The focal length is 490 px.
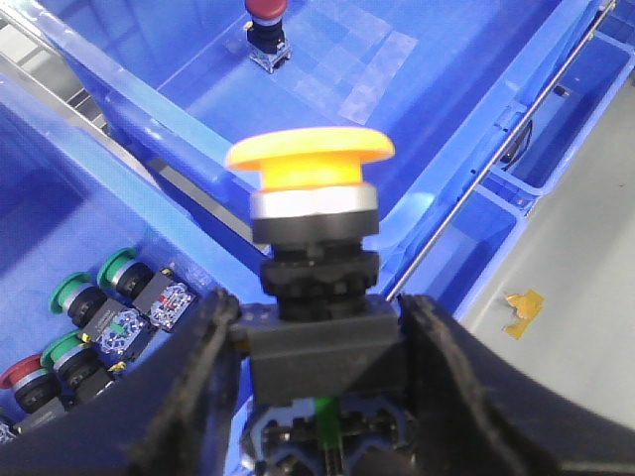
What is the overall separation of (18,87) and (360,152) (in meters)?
0.28

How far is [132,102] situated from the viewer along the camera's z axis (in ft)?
0.99

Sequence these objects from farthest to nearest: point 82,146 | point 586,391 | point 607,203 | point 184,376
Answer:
point 607,203 > point 586,391 > point 82,146 > point 184,376

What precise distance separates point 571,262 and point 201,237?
109.5 cm

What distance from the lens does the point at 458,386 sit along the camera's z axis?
2.90 inches

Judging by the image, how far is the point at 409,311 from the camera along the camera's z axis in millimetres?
102

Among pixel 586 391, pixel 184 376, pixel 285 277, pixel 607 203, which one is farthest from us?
pixel 607 203

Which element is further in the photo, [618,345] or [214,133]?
[618,345]

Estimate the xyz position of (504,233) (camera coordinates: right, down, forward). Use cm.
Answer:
(32.8, 2.8, 86.6)

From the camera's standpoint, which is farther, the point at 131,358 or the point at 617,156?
the point at 617,156

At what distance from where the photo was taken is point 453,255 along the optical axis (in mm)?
904

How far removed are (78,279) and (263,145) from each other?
341mm

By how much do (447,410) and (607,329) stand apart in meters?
1.20

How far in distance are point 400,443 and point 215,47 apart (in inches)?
17.05

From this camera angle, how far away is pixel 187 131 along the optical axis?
29.2 centimetres

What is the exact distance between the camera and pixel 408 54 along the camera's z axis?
51.1cm

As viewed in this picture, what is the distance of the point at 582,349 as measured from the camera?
1069 mm

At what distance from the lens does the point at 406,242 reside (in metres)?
0.28

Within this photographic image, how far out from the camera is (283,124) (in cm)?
47.7

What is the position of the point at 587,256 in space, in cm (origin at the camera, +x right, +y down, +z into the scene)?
(62.8, 9.0, 115.1)

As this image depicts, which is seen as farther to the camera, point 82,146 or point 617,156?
point 617,156

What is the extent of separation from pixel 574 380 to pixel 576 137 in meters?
0.52

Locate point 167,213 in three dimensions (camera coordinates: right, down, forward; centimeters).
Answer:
(-8.4, -0.2, 27.4)
